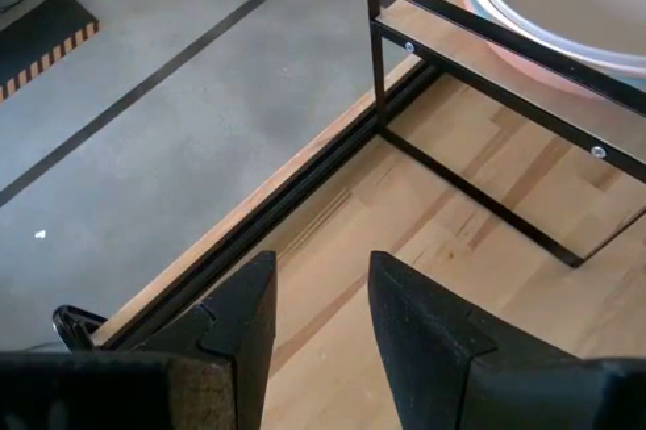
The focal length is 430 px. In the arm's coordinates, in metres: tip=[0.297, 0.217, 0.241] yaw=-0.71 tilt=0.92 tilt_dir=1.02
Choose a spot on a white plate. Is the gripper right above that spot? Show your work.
White plate: pixel (612, 8)
Going straight down, the gripper lands at: (374, 395)
Error right in the image ≈ 0.173 m
Error up in the image ≈ 0.193 m
Image right, in the arm's axes = (cos(yaw), sin(yaw)) = (cos(-0.71), sin(-0.71)) = (0.758, -0.652)
Image up, in the arm's axes = (-sin(yaw), cos(yaw)) = (0.652, 0.758)
Move = error right * image right + error up * image up = 0.173 * (0.758, -0.652) + 0.193 * (0.652, 0.758) = (0.257, 0.033) m
Goal = tip + move = (0.297, 0.217) + (0.257, 0.033) = (0.554, 0.250) m
Distance to move = sqrt(0.257^2 + 0.033^2) = 0.259 m
Lined up (within 0.02 m)? 0.259 >= 0.02, so no
